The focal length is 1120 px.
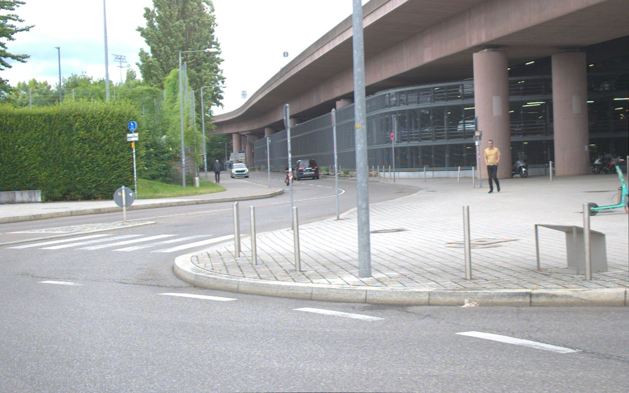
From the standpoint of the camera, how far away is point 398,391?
7.90m

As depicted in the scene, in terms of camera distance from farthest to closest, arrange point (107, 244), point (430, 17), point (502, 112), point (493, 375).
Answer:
point (430, 17), point (502, 112), point (107, 244), point (493, 375)

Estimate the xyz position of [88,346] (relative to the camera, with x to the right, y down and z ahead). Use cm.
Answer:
(-210, 143, 1054)

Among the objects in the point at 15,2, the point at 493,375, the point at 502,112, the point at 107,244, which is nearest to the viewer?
the point at 493,375

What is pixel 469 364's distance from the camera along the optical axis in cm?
896

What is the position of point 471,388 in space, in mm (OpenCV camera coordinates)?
(1131, 1383, 7988)

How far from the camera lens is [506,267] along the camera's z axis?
1522cm

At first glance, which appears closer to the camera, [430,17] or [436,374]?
[436,374]

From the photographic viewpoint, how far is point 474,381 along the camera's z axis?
823cm

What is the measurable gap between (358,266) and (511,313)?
473 cm

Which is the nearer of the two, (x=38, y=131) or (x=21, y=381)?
(x=21, y=381)

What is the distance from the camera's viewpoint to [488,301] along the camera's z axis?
1261 cm

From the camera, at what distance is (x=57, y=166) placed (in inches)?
1775

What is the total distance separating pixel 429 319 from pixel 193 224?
67.1 ft

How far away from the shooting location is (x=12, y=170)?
4411cm

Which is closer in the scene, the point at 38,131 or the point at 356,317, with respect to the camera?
the point at 356,317

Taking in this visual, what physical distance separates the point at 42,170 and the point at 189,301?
3184 cm

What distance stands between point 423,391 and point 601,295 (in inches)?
189

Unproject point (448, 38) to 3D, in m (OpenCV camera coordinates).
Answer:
(8.85, -9.96, 73.03)

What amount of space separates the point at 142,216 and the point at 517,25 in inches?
1183

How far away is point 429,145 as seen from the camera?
257 feet

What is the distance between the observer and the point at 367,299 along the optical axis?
1344 cm

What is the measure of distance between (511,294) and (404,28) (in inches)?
2538
